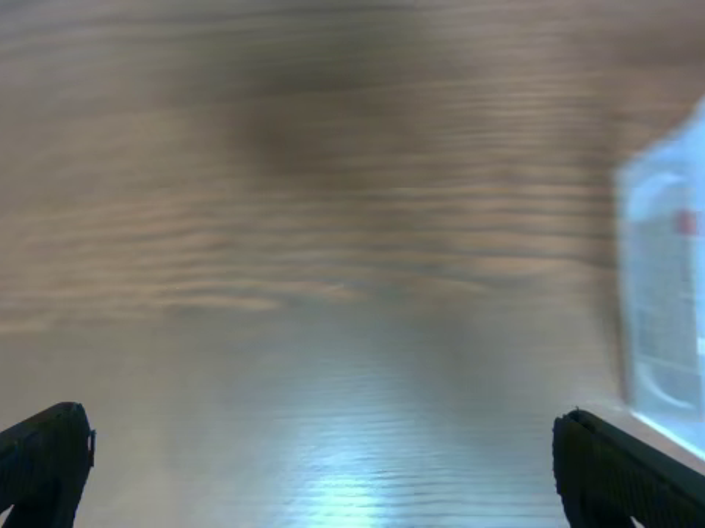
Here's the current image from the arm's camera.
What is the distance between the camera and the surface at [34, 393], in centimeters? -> 31.5 centimeters
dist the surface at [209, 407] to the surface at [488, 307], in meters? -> 0.195 meters
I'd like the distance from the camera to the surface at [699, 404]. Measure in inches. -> 9.2 inches
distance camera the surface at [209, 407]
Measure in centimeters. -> 31.2 centimeters
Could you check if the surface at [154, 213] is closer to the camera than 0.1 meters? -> nope
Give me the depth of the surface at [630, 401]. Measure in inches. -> 12.1 inches
